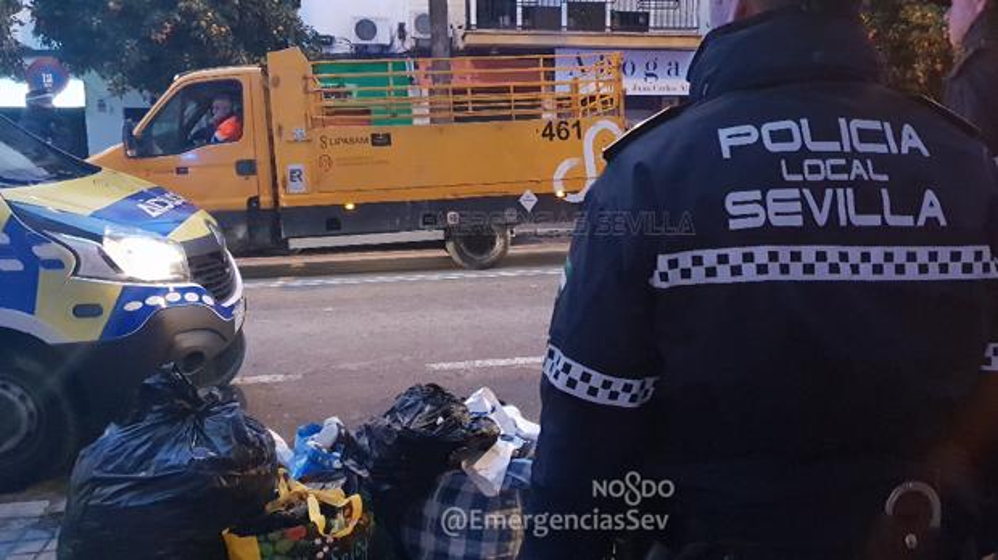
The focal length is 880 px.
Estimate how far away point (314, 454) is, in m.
3.103
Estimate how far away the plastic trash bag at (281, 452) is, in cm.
319.3
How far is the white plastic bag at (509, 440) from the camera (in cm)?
291.6
